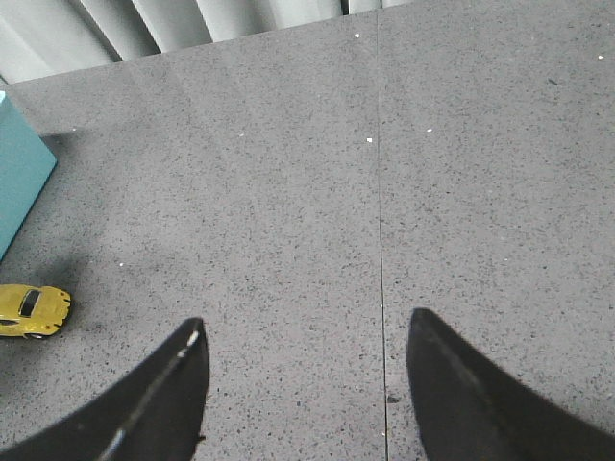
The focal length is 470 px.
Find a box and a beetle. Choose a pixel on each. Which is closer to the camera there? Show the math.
Box: at (20, 173), depth: about 53.7 cm
Beetle: at (34, 311), depth: about 42.4 cm
Comparison: 42.4 < 53.7
Answer: beetle
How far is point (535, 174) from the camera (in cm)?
40.1
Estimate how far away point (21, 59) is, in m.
0.725
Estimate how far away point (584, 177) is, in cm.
38.8
